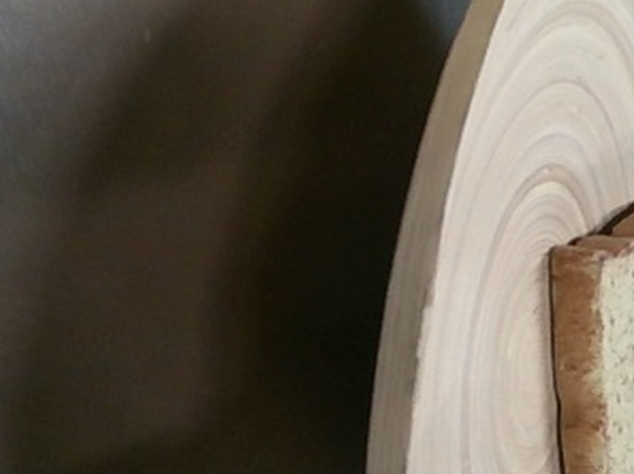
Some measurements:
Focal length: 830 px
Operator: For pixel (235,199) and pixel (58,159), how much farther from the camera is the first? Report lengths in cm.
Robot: 3.6 centimetres
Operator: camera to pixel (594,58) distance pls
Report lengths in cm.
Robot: 25.1 centimetres
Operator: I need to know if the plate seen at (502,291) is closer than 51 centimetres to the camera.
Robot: Yep
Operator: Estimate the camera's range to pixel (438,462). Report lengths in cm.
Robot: 19.6 centimetres
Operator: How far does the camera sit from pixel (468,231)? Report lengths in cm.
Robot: 20.6 centimetres
